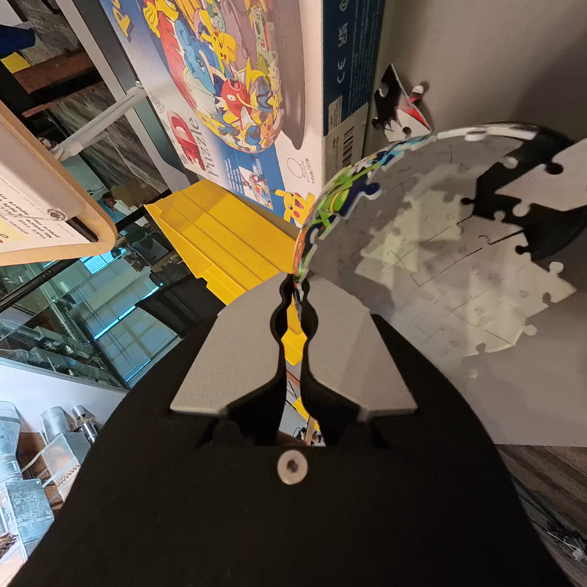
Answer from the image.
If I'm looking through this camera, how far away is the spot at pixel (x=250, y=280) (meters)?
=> Roughly 0.296 m.
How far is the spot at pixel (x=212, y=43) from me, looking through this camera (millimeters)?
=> Roughly 139 mm.
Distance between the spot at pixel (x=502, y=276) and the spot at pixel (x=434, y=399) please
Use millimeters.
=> Roughly 122 mm.
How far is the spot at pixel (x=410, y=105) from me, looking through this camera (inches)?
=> Roughly 5.3 in.
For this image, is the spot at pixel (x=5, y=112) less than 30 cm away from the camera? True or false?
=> True.
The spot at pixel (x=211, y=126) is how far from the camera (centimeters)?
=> Roughly 19.3 cm.
